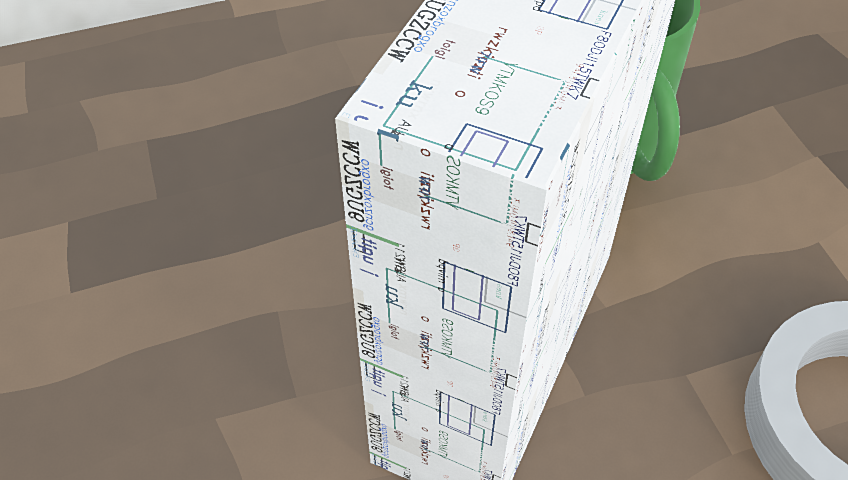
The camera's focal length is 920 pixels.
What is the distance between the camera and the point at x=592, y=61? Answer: about 25.4 centimeters
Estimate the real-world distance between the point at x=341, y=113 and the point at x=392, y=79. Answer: about 1.9 centimeters
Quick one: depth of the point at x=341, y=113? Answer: about 24.1 centimeters
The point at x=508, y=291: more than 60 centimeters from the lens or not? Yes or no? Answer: no
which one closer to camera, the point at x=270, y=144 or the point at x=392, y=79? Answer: the point at x=392, y=79
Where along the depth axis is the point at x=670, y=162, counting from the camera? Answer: about 45.1 centimeters
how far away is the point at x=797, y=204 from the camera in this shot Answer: about 49.7 centimeters
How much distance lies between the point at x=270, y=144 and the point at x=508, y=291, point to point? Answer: about 29.3 centimeters
